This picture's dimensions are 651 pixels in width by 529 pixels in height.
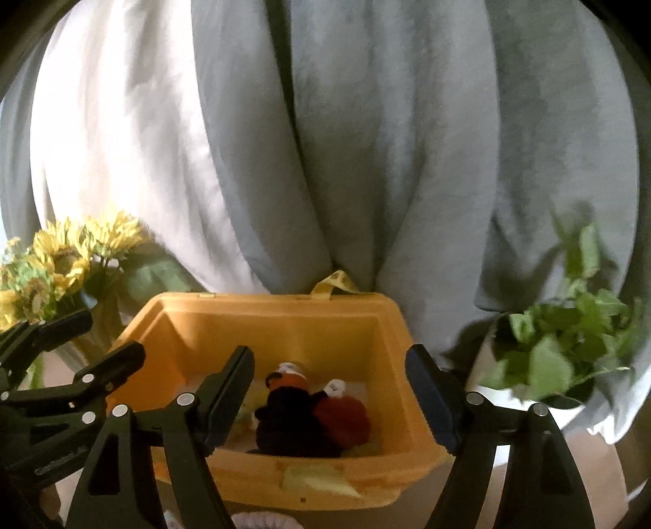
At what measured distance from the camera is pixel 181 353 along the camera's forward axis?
0.922ft

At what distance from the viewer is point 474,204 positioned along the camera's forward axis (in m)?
0.178

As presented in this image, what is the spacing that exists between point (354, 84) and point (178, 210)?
0.792ft

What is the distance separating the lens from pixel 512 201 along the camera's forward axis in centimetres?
22.7

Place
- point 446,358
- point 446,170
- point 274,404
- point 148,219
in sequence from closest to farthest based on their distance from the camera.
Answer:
point 446,170 → point 274,404 → point 148,219 → point 446,358

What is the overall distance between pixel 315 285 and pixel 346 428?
0.489 ft

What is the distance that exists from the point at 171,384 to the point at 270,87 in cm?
34.5

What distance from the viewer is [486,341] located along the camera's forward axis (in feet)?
0.642

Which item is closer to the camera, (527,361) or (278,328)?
(527,361)

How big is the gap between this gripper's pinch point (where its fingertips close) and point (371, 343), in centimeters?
16.5

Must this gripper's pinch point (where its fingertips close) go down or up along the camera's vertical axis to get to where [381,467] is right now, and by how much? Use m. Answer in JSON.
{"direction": "down", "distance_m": 0.069}

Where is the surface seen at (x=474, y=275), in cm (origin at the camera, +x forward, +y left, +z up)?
(23.0, -15.0, 0.5)

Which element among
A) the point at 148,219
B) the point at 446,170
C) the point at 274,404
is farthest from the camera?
the point at 148,219

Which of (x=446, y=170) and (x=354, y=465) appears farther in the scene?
(x=446, y=170)

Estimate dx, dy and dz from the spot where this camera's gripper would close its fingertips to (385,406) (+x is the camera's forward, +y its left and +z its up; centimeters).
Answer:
(8.1, -5.2, -8.2)

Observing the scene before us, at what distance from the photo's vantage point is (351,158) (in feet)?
0.705

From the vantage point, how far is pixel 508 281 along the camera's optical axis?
0.274 m

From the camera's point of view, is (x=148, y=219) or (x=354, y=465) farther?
(x=148, y=219)

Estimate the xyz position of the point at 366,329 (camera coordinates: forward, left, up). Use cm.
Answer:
(27.5, -4.2, -5.5)

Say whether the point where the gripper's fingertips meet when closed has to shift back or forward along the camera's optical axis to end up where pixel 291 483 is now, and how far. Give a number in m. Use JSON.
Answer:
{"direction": "back", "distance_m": 0.028}

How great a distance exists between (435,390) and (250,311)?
0.729ft

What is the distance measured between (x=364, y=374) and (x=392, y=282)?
0.131 meters

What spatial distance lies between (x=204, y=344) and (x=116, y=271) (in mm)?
156

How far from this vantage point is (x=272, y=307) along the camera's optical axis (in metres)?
0.265

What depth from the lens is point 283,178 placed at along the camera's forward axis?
8.36 inches

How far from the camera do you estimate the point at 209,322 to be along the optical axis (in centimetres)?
26.7

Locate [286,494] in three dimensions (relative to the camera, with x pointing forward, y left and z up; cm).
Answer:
(10.2, 2.4, -12.1)
